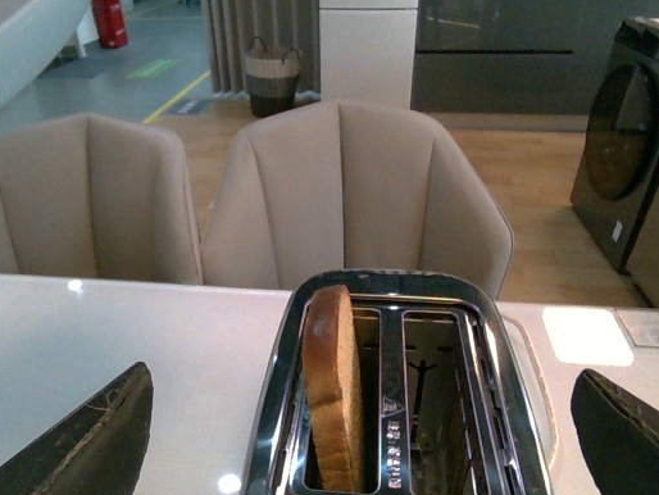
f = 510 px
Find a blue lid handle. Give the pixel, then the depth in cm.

I don't see the blue lid handle anywhere in the frame.

